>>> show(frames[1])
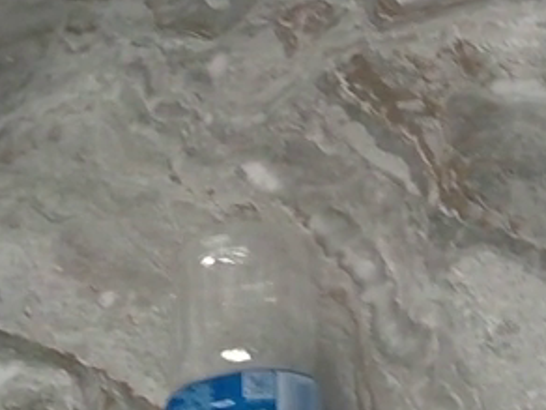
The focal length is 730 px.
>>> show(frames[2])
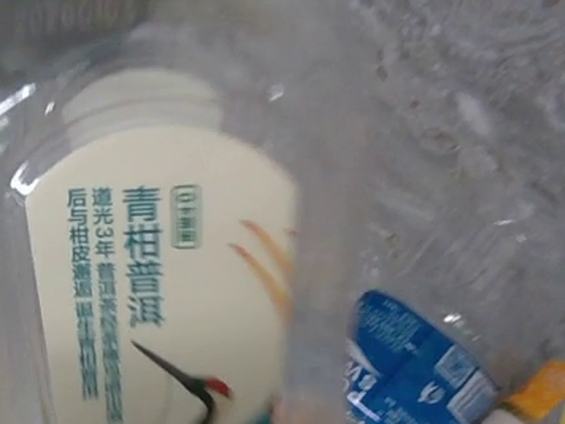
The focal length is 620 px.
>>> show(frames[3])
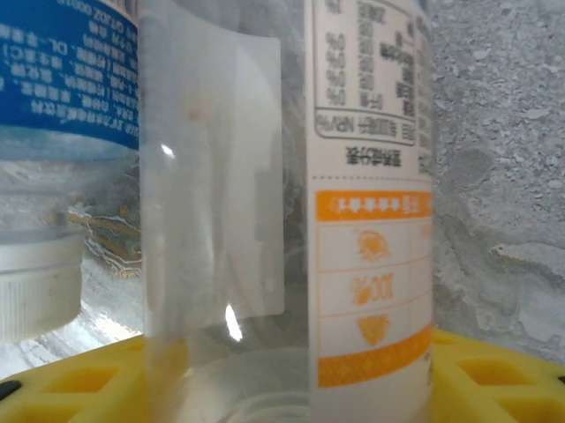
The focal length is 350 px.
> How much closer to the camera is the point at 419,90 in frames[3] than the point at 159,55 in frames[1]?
48.1 centimetres
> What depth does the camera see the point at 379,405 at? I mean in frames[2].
23.7 centimetres
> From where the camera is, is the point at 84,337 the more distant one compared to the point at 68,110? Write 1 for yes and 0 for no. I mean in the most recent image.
1
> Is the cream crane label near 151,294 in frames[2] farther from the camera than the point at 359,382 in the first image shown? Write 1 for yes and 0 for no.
0
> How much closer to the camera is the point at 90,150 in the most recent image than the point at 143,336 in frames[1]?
34.9 centimetres
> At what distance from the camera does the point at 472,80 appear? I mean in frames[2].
37.2 centimetres
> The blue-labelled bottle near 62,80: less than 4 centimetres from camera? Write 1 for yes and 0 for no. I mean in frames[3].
0
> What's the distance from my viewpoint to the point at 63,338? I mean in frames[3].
11.2 centimetres
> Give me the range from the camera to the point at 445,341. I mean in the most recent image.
7.8 centimetres
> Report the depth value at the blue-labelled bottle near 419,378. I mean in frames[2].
23.8 centimetres
